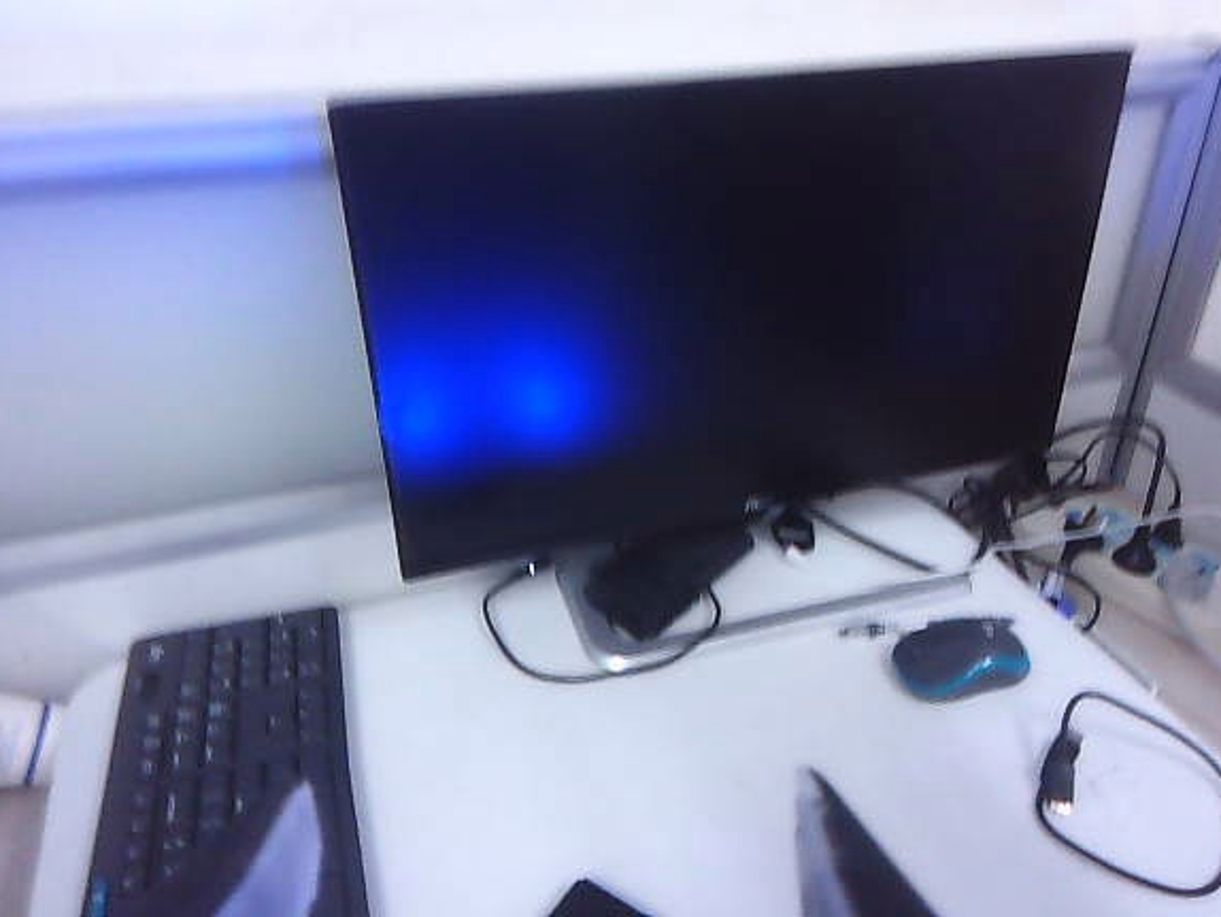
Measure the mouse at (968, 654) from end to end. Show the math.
Physical span ≈ 9.1 cm
Edges: (898, 672), (1019, 642)
Span in pixels = √((1019 - 898)² + (672 - 642)²) = 125 px
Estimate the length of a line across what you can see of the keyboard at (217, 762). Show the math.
Physical span ≈ 14.6 cm
Edges: (111, 762), (347, 762)
Span in pixels = 347 - 111 = 236 px
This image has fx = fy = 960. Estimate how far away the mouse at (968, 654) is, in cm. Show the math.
Distance from the camera = focal length · physical span / span in pixels = 960 · 9.1 / 125 = 69.9 cm
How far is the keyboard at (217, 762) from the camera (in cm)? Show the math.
Distance from the camera = focal length · physical span / span in pixels = 960 · 14.6 / 236 = 59.4 cm
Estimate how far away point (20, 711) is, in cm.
66.5
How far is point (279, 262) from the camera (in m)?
0.651
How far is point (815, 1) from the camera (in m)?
0.732
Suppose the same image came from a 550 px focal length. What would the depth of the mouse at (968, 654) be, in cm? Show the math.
Distance from the camera = focal length · physical span / span in pixels = 550 · 9.1 / 125 = 40.0 cm
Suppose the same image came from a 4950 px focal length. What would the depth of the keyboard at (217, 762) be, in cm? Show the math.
Distance from the camera = focal length · physical span / span in pixels = 4950 · 14.6 / 236 = 306.2 cm
